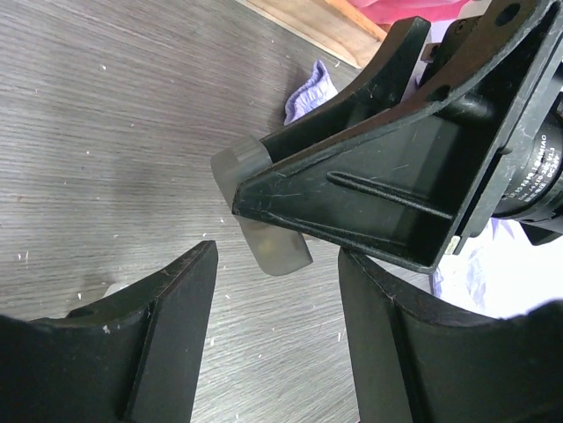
From where the camera sits, does the spot at (398, 193) lie nearer than the spot at (199, 188)? Format: JSON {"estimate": true}
The spot at (367, 352) — depth, in centimetres? Format: JSON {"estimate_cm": 10.4}
Depth order question: does the spot at (452, 161) come after the spot at (20, 191) going away from the camera? Format: JSON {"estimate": false}
